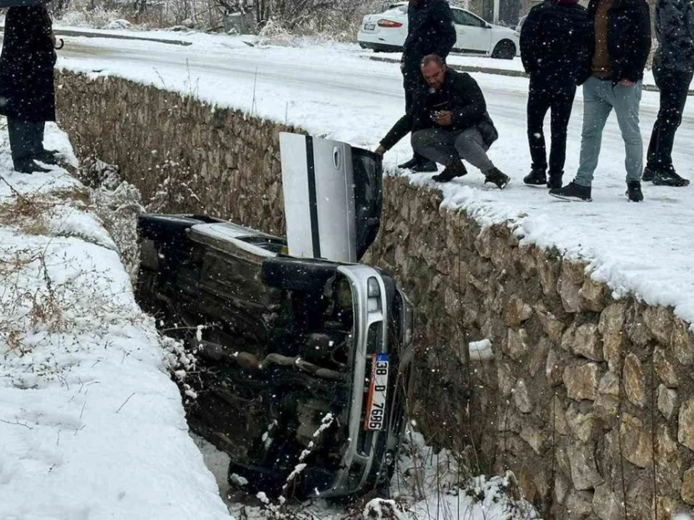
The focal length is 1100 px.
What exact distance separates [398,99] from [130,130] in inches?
145

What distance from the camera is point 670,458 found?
4632 millimetres

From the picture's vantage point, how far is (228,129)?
12.0 metres

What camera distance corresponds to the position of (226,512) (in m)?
4.08

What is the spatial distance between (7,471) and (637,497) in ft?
8.91

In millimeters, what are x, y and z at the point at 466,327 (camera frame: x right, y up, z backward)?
(784, -441, -7155)

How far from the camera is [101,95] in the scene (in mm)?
15357

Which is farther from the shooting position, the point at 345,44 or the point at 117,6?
the point at 117,6

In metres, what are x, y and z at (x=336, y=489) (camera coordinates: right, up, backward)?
(-0.06, -1.30, -6.18)

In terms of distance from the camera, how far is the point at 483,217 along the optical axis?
22.6 ft

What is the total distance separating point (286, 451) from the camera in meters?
6.41

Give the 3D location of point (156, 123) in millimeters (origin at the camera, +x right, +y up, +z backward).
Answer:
(-2401, 1720, -13828)

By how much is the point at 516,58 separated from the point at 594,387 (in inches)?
774

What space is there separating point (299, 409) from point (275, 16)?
68.5 ft

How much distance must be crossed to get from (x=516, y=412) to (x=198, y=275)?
8.25 ft

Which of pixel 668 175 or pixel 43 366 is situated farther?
pixel 668 175

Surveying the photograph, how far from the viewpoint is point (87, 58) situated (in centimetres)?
1796

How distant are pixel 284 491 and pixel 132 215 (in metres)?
6.04

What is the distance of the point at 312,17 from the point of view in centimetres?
2748

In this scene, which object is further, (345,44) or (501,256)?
(345,44)

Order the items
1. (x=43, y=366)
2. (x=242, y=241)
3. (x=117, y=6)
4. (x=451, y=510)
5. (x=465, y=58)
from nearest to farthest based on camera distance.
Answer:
(x=43, y=366), (x=451, y=510), (x=242, y=241), (x=465, y=58), (x=117, y=6)

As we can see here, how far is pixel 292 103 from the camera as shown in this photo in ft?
39.2

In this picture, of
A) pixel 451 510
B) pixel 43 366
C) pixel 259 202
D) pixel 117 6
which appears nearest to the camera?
pixel 43 366
